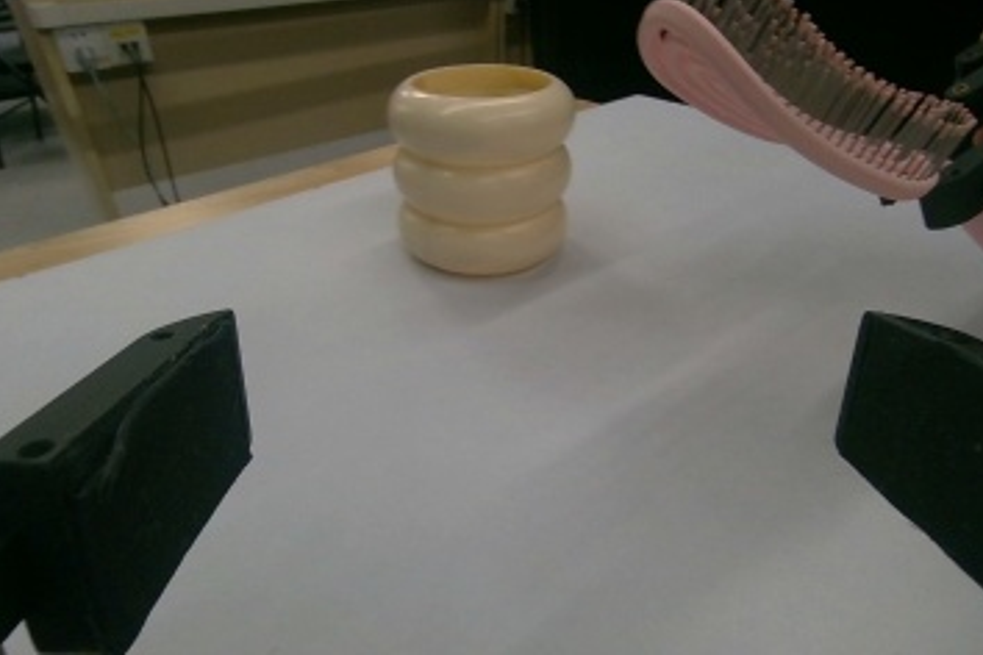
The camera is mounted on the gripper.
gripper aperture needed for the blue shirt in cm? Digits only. not in the image
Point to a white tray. white tray not visible
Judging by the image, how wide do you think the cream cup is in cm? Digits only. 9.7
